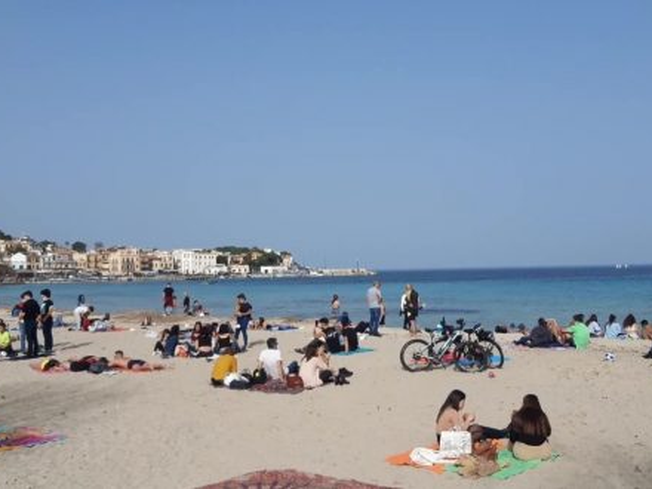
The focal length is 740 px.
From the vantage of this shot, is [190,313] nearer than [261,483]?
No

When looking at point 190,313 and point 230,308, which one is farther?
point 230,308

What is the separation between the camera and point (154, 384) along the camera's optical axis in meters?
13.9

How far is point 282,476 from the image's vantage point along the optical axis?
7280 millimetres

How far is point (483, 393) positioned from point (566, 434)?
117 inches

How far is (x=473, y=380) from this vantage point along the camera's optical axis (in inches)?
539

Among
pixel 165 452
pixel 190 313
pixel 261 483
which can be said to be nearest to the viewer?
pixel 261 483

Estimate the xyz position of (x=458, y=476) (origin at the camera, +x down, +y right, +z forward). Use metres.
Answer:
(2.43, 1.38, 7.78)

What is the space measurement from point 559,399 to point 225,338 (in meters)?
8.09

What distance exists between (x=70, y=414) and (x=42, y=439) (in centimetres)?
182

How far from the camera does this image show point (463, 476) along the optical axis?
25.4 ft

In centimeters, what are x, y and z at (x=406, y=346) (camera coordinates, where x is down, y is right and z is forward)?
(204, 161, 1487)

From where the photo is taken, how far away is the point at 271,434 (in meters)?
9.66

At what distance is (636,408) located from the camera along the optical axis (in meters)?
11.1

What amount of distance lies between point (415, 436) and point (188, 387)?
5.36 meters

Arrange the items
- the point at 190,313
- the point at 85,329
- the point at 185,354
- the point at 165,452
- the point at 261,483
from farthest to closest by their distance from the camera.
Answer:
the point at 190,313, the point at 85,329, the point at 185,354, the point at 165,452, the point at 261,483

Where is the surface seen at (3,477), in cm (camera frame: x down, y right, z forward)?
(242, -335, 761)

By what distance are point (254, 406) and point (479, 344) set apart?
5.31 meters

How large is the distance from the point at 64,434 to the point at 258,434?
2.57 m

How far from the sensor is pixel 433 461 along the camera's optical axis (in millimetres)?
8116

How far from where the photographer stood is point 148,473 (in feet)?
25.9

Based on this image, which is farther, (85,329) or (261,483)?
(85,329)

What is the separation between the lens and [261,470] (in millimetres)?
7848
